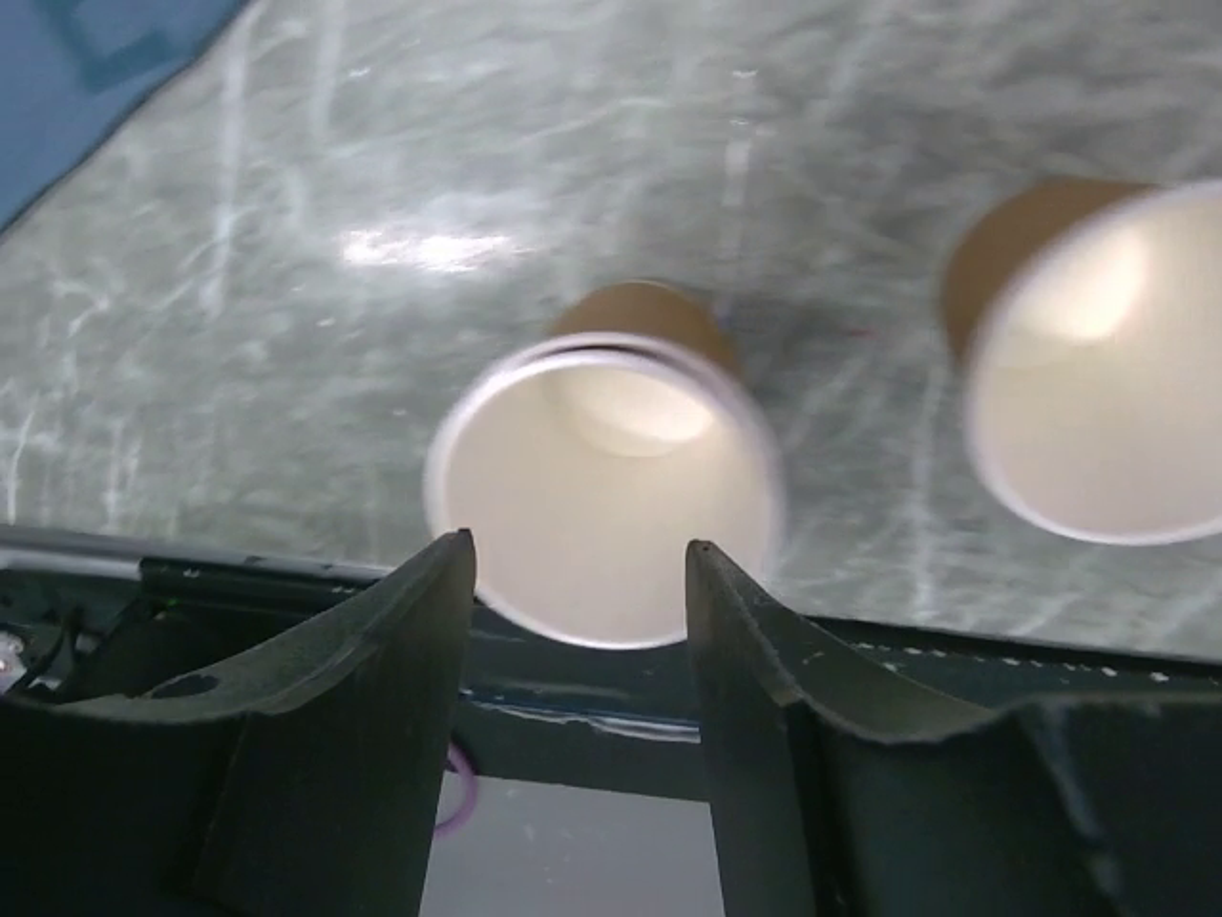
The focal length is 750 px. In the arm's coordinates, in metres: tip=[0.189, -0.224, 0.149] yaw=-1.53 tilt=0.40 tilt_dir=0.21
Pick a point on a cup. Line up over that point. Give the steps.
Cup: pixel (613, 444)
Spot straight below the gripper: (624, 329)
Offset right in the picture ≈ -0.002 m
Offset up in the picture ≈ -0.037 m
Picture right, in the arm's axes = (cos(yaw), sin(yaw)) = (cos(-1.53), sin(-1.53)) = (0.041, -0.999)
Picture up, in the arm's axes = (-sin(yaw), cos(yaw)) = (0.999, 0.041)
Move = offset right × picture right + offset up × picture up = -0.002 × (0.041, -0.999) + (-0.037) × (0.999, 0.041) = (-0.037, 0.000) m
Target = tip + move = (0.189, -0.224) + (-0.037, 0.000) = (0.152, -0.224) m
Distance to move = √((-0.037)² + 0.000²) = 0.037 m
Already lined up (within 0.02 m)? 0.037 ≥ 0.02, so no
